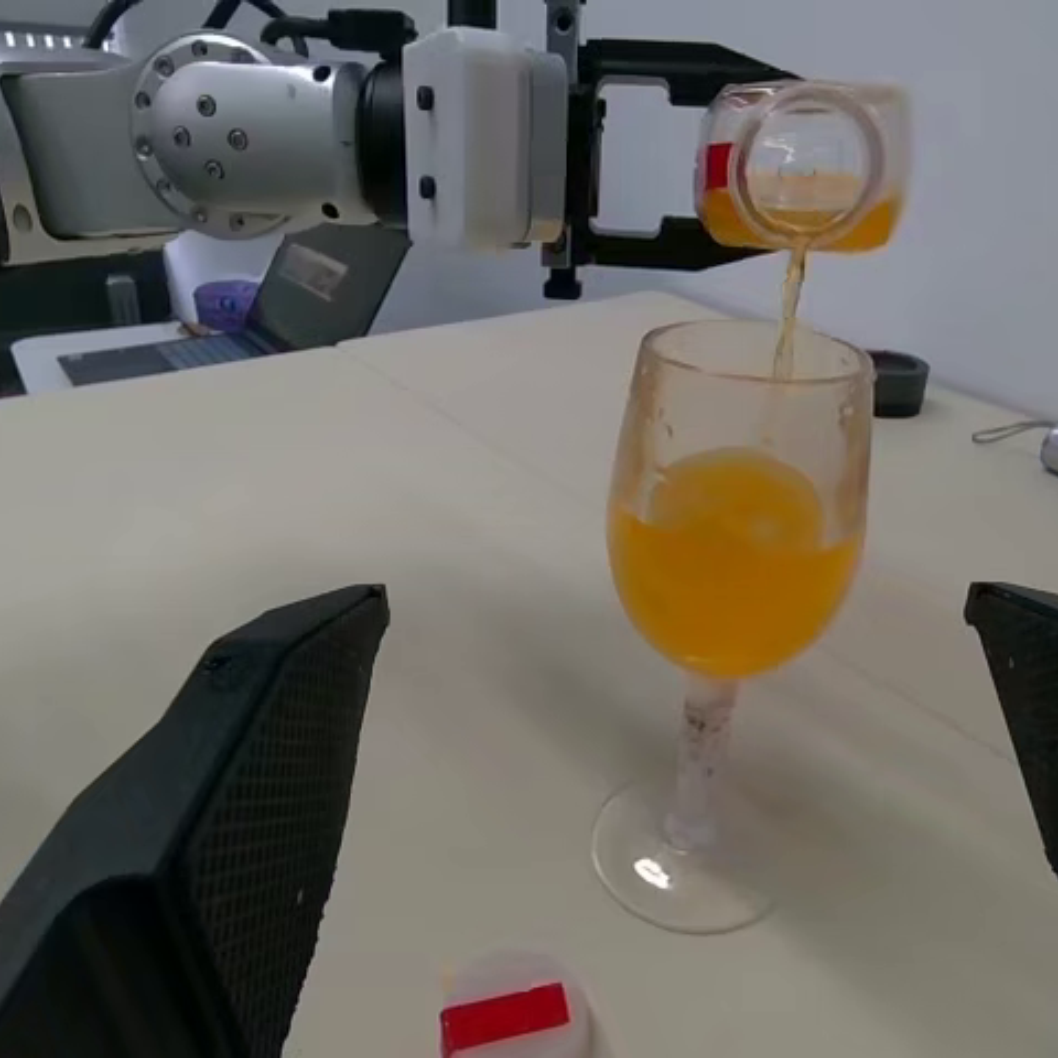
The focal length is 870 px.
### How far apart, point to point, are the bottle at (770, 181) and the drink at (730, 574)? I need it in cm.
10.6 cm

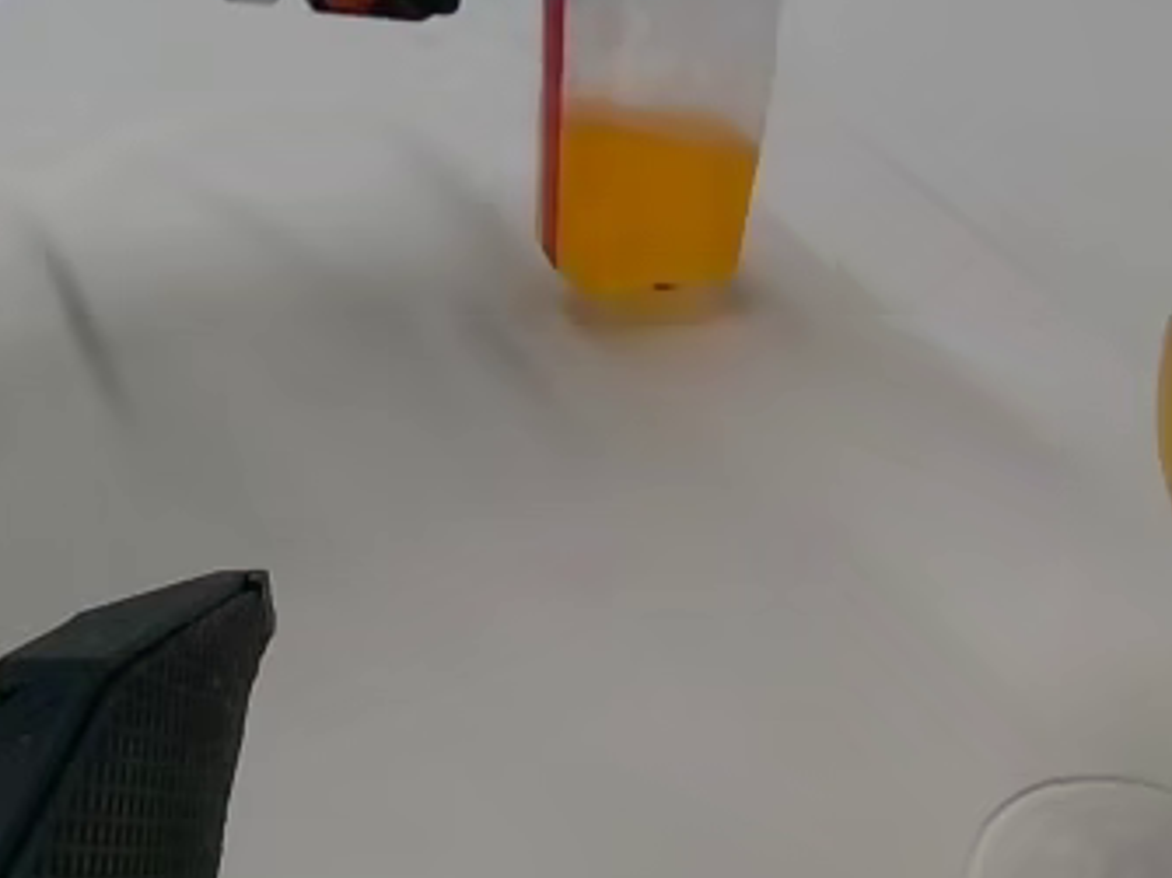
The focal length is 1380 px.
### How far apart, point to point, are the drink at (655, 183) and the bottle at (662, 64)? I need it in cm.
3.7 cm

